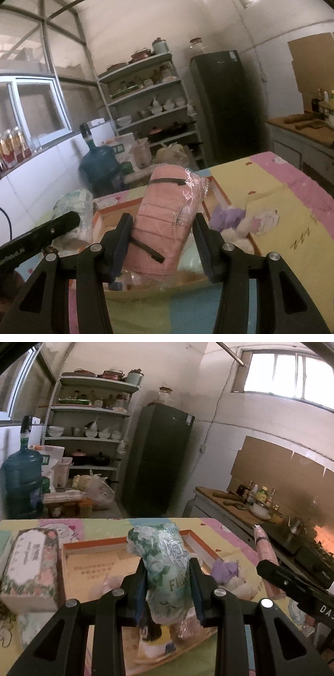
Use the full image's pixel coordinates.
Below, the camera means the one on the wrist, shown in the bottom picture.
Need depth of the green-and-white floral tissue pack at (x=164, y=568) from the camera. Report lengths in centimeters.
about 9.5cm
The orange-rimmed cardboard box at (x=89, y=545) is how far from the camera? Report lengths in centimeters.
about 25.6cm
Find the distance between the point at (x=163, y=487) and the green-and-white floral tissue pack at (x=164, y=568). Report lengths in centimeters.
about 200.4cm
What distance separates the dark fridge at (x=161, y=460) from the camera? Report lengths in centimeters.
about 186.2cm
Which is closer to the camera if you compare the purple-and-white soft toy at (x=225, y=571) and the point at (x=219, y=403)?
the purple-and-white soft toy at (x=225, y=571)
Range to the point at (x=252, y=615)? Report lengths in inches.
about 2.3in
